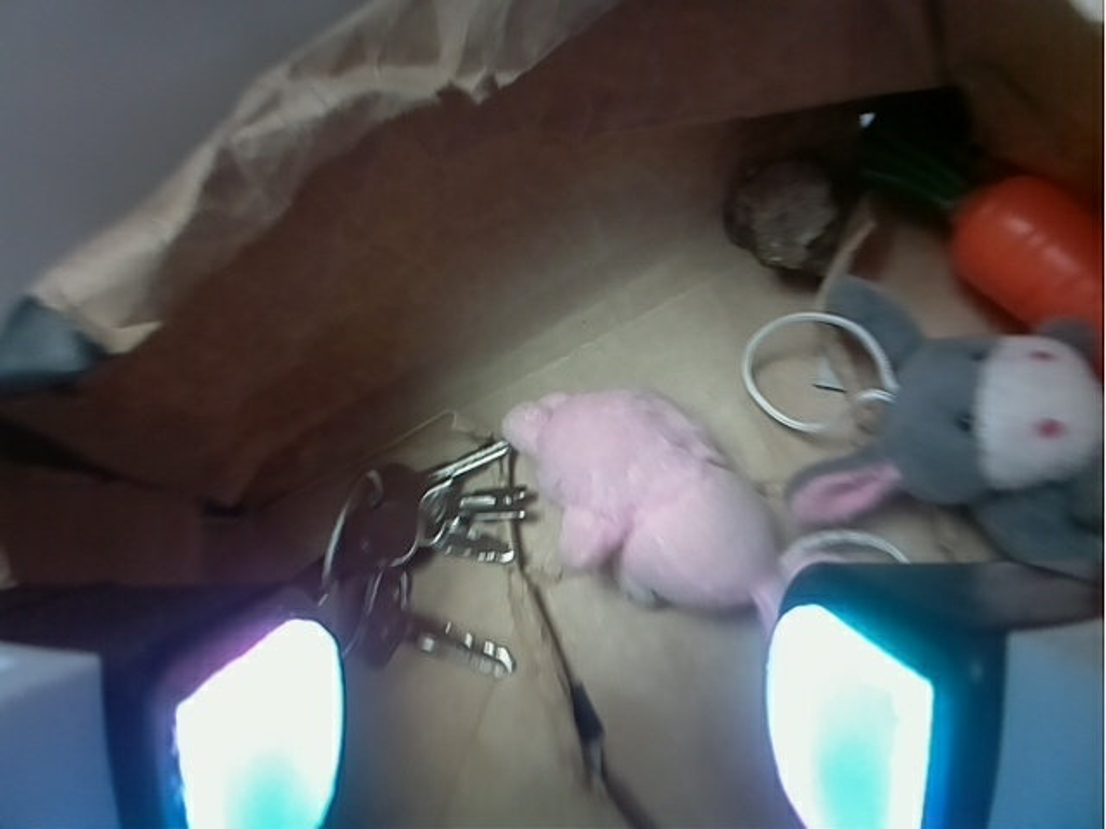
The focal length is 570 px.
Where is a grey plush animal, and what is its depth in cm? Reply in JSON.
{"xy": [994, 423], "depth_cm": 10.4}
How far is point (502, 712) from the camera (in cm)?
15.1
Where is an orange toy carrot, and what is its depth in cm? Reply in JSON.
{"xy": [1037, 251], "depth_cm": 11.8}
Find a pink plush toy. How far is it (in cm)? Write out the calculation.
Position in the image: (648, 501)
Opposite edges: (599, 392), (702, 610)
Size in the image = sqrt((702 - 599)^2 + (610 - 392)^2) = 241 px
Physical size ≈ 5.6 cm
Depth = focal length * physical size / size in the image = 570 * 5.6 / 241 = 13.2 cm
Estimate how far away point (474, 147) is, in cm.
14.1
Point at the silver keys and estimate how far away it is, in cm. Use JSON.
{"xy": [424, 537], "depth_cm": 17.1}
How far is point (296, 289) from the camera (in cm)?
15.4
